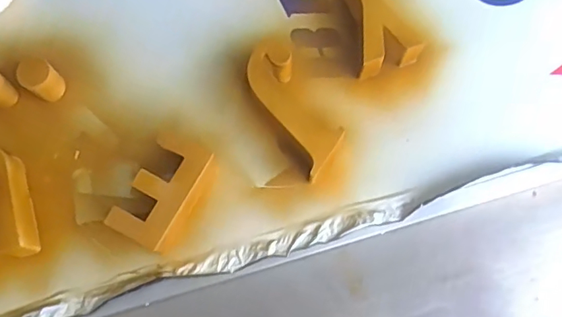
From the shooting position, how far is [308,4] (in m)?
0.60

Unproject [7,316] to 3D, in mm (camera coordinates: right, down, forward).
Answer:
(-262, 151, 497)

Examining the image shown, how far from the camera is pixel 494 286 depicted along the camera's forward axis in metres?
0.54

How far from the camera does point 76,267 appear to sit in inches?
20.27

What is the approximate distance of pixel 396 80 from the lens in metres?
0.57

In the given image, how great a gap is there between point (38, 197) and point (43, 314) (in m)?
0.12

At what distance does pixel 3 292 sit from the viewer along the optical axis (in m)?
0.51

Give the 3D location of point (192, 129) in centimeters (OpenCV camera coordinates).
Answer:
(-9.4, -3.1, 55.6)

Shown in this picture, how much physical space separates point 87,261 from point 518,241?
17.56 inches

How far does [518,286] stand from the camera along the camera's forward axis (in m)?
0.54

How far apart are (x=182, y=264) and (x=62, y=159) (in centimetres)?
17.3

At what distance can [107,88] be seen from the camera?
0.58 m

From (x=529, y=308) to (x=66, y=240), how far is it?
0.48 metres

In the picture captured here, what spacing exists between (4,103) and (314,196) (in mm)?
337

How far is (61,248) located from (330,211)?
27.4 cm

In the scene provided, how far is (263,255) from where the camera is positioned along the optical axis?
51.7 centimetres

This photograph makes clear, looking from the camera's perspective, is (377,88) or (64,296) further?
(377,88)

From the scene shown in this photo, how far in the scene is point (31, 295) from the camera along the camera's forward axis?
509 mm

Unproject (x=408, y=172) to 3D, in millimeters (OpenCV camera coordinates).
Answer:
(132, 14, 535)

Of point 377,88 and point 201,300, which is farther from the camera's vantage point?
point 377,88
